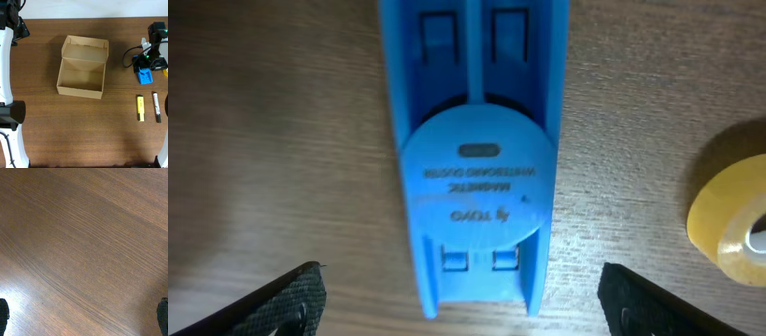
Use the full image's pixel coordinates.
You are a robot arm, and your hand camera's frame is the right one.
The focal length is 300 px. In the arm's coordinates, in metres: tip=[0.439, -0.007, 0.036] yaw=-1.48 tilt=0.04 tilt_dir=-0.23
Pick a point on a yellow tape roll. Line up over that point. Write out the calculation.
Yellow tape roll: pixel (733, 219)
Where the gripper would land: (463, 243)
Error right in the image ≈ 0.104 m
Error up in the image ≈ 0.007 m
Image right, in the arm's axes = (cos(yaw), sin(yaw)) = (cos(-1.48), sin(-1.48)) = (0.091, -0.996)
Image up, in the arm's axes = (-sin(yaw), cos(yaw)) = (0.996, 0.091)
Move = error right * image right + error up * image up = 0.104 * (0.091, -0.996) + 0.007 * (0.996, 0.091) = (0.016, -0.103) m
Goal = tip + move = (0.439, -0.007) + (0.016, -0.103) = (0.455, -0.110) m
Length of the move = sqrt(0.016^2 + (-0.103)^2) = 0.104 m
Lined up before the move (within 0.02 m)? 0.104 >= 0.02, so no
